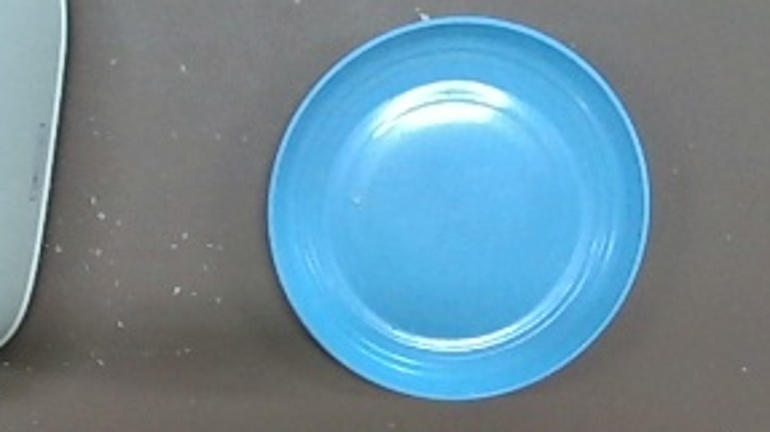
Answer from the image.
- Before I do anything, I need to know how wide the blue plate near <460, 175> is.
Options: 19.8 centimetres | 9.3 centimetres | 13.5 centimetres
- 19.8 centimetres
